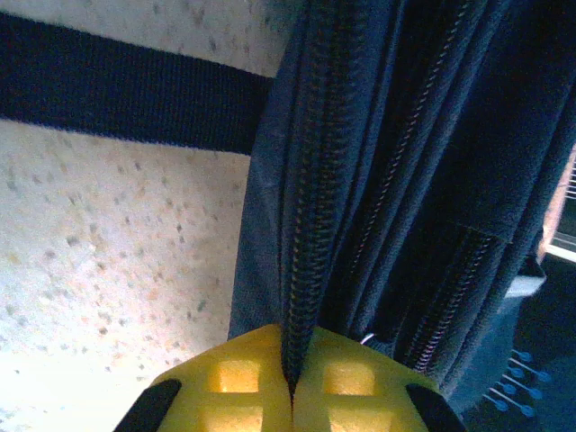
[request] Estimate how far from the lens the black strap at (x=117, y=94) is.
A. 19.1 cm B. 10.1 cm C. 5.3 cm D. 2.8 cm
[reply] B
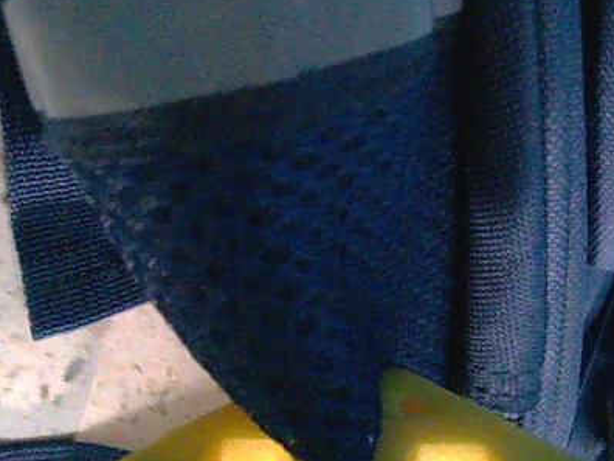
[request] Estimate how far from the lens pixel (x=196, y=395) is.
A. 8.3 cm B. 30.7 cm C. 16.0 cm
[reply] C
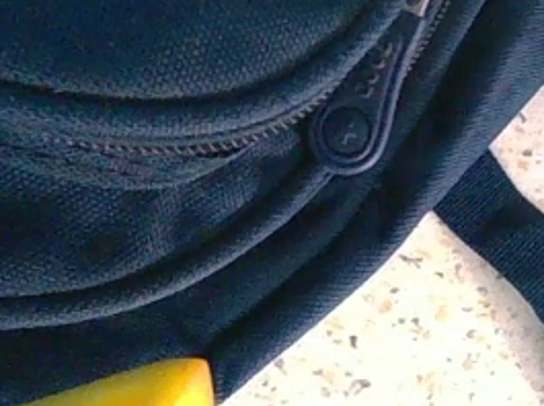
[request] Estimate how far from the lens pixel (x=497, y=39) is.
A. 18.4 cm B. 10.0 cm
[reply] A
